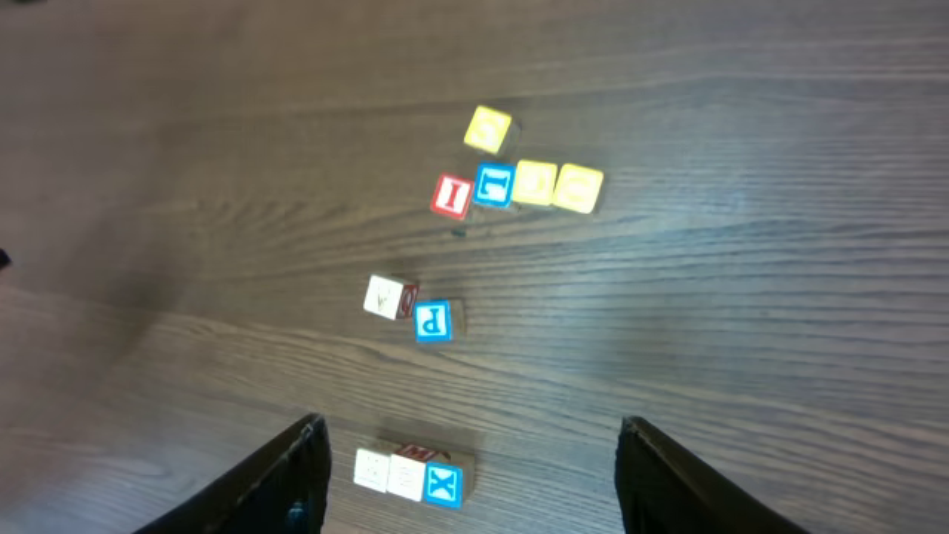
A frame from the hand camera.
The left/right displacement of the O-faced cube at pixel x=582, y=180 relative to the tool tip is 8 centimetres to the right.
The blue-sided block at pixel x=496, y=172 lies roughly 28 centimetres from the fingertips.
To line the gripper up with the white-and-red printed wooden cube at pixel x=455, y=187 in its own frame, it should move 1 centimetre to the left and 3 centimetres down.
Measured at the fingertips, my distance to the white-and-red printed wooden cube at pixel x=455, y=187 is 29 centimetres.
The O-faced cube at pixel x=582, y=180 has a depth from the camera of 34 centimetres.
